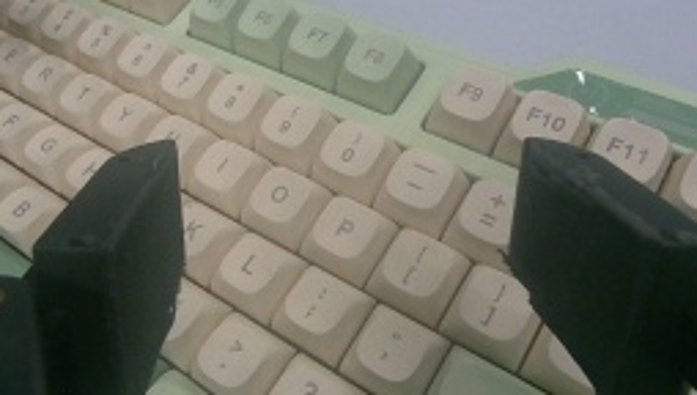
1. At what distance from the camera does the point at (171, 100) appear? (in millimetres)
The distance from the camera to the point at (171, 100) is 169 mm.
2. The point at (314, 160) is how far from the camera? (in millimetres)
The camera sees the point at (314, 160) at a depth of 154 mm.
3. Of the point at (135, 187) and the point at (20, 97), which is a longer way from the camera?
Seen from the camera, of the point at (135, 187) and the point at (20, 97) the further one is the point at (20, 97).
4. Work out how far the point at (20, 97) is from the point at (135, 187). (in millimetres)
The distance separating the point at (20, 97) and the point at (135, 187) is roughly 132 mm.
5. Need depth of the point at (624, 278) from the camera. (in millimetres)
Along the camera's viewing axis, the point at (624, 278) is 74 mm out.
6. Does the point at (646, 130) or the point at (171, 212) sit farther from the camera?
Between the point at (646, 130) and the point at (171, 212), the more distant from the lens is the point at (646, 130).
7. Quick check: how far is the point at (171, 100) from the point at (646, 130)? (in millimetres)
A straight line from the point at (171, 100) to the point at (646, 130) would be 122 mm long.
